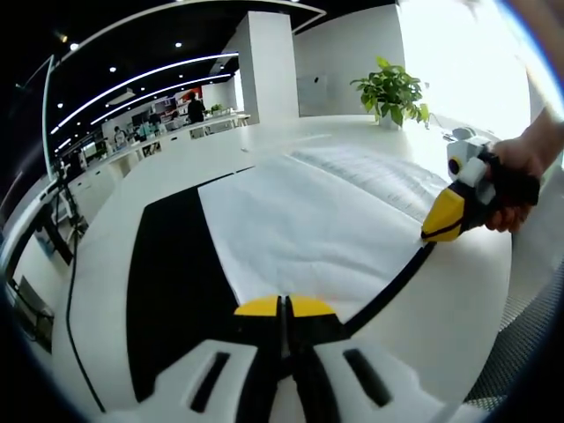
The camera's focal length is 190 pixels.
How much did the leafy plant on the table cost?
I can't tell its price from a photo.
Using depth, how far is the point at (237, 291) from the potted plant seen at (392, 87)? No need to be exact.
918 mm.
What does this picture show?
A wide-angle view from a gripper over a white table with white and black sheets of material on it, while a hand holds another yellow-tipped gripper at the right.
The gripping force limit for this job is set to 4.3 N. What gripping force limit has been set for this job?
4.3 N
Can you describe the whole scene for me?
A white table with a sheet of white material lying over black material fills most of the view, with yellow-tipped gripper parts at the bottom and a hand holding a similar tool at the right. A green leafy plant stands toward the back of the table. Beyond it is a room with a dark ceiling, bright strip lights, a white pillar and someone in dark clothes in the distance.
I'd like to know the distance between the point at (296, 251) and the point at (305, 67). No need to be exact.
4027 mm.
Not the pixel distance, the real one: how far is the point at (367, 231) from the point at (365, 260)? No need to be exact.
36 mm.
